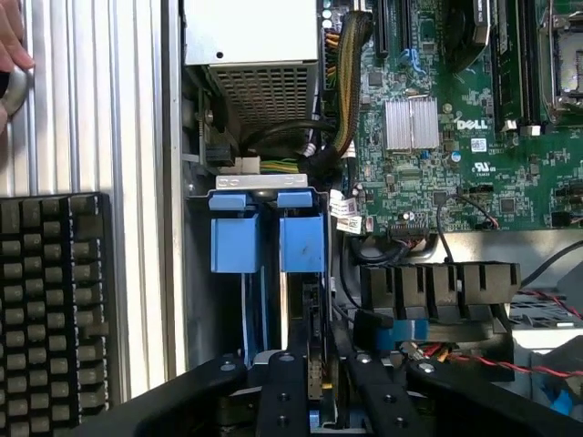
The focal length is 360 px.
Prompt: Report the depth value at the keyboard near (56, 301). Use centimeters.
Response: The keyboard near (56, 301) sits about 29.9 cm away.

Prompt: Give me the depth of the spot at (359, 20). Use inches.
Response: The spot at (359, 20) sits about 9.3 in away.

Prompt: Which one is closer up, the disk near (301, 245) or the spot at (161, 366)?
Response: The disk near (301, 245) is in front.

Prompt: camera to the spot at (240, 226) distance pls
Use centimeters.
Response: I'd say 17.4 cm.

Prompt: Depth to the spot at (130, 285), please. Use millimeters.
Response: I'd say 337 mm.

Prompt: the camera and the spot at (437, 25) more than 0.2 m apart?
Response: yes

